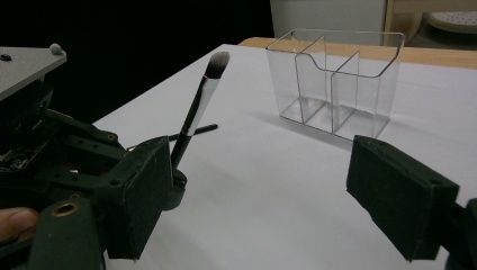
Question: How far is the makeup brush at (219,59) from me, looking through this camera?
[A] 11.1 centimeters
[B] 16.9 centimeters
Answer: A

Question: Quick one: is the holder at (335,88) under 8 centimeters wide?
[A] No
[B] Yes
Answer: A

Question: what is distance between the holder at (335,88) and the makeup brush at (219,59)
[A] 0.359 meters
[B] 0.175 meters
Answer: B

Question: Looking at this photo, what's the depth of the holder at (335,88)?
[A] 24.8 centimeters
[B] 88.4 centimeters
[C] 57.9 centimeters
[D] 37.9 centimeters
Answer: A

